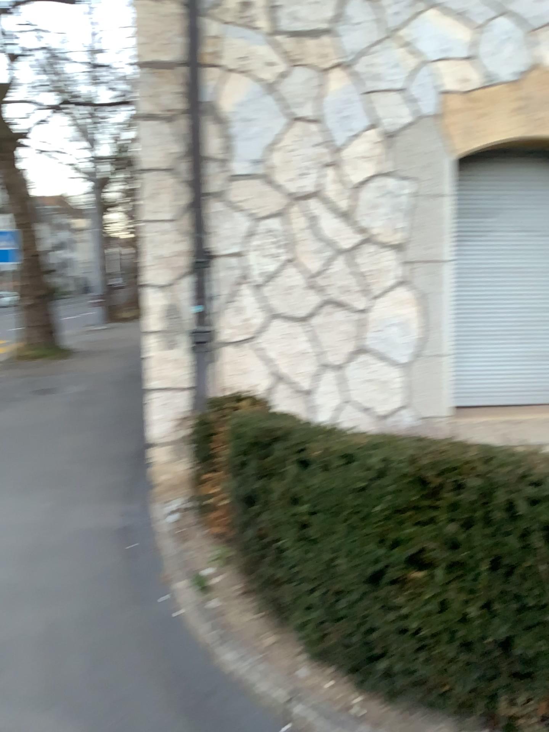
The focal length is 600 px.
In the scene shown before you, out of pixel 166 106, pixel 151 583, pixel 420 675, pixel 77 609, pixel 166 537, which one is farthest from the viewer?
pixel 166 106

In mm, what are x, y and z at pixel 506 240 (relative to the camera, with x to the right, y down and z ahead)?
(1808, -914, 4688)

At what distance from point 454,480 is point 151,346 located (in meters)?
2.58

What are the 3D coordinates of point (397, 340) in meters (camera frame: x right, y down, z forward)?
(0.88, -0.13, 4.28)

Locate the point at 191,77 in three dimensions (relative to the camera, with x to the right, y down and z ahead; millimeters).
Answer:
(-530, -1820, 3914)

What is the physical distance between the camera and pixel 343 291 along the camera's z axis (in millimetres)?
4203

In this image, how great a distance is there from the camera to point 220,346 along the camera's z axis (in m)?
4.11

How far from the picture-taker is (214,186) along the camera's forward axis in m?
4.01

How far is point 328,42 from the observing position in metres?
4.03

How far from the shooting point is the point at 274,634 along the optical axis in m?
2.39

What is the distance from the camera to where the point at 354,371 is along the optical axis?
4.25 meters

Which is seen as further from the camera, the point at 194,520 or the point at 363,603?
the point at 194,520

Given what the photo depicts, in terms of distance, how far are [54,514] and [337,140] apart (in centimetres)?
322

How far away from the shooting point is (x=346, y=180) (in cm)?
415

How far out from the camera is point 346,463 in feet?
6.90

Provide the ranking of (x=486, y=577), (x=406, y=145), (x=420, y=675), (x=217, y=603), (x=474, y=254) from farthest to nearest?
(x=474, y=254)
(x=406, y=145)
(x=217, y=603)
(x=420, y=675)
(x=486, y=577)

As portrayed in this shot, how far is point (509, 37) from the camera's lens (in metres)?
4.18

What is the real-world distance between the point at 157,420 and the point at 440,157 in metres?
2.79

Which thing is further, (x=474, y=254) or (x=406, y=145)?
(x=474, y=254)

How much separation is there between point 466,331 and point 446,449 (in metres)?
2.94

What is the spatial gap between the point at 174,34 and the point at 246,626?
136 inches

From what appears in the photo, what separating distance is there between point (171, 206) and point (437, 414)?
239 cm

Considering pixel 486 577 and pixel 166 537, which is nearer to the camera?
pixel 486 577
